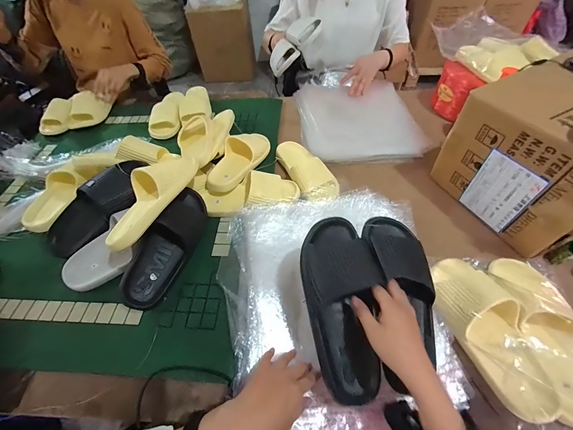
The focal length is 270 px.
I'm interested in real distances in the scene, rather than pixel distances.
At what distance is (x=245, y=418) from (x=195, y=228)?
0.373 m

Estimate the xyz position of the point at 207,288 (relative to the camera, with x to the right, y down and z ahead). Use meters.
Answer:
(-0.161, 0.149, 0.542)

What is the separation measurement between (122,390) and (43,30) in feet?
3.929

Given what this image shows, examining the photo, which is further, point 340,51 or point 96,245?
point 340,51

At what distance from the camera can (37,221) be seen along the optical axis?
0.621 meters

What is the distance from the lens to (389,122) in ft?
2.681

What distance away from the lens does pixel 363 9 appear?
0.936 metres

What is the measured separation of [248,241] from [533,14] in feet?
7.711

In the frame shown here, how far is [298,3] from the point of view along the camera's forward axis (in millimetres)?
947

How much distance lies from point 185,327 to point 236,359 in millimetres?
120

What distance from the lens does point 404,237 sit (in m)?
0.465

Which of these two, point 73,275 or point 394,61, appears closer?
point 73,275

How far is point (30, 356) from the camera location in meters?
0.492

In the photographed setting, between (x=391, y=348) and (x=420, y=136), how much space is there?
0.638m

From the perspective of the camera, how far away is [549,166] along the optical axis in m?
0.442

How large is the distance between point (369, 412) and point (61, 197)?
0.804 metres

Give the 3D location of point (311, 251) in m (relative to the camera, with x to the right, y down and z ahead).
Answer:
(0.041, 0.058, 0.428)

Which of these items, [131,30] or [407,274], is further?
[131,30]

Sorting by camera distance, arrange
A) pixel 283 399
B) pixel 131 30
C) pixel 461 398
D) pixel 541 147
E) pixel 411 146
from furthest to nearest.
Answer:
1. pixel 131 30
2. pixel 411 146
3. pixel 541 147
4. pixel 461 398
5. pixel 283 399

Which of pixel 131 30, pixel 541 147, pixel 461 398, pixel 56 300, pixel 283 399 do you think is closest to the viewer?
pixel 283 399

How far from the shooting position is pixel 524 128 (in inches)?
17.90

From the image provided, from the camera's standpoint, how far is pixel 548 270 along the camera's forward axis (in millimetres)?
516

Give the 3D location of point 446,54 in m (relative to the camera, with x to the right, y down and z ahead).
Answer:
(0.459, -0.458, 0.765)
